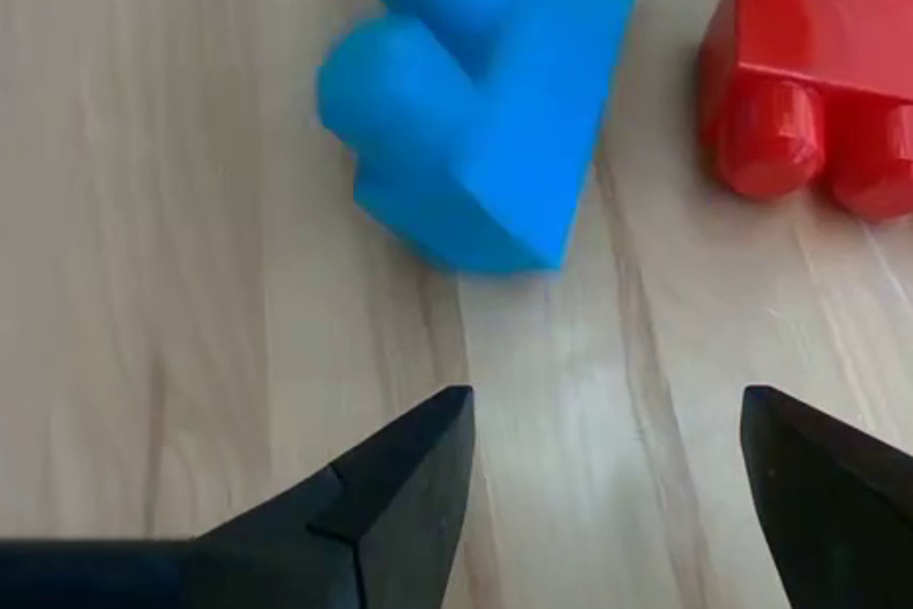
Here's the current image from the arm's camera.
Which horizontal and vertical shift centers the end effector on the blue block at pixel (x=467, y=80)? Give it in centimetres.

2.8 cm to the left; 5.1 cm up

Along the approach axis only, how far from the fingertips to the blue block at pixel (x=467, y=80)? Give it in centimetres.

approximately 4.9 cm

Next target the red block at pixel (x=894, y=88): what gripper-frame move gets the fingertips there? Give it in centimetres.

7.6 cm to the right; 4.9 cm up; 7.1 cm forward

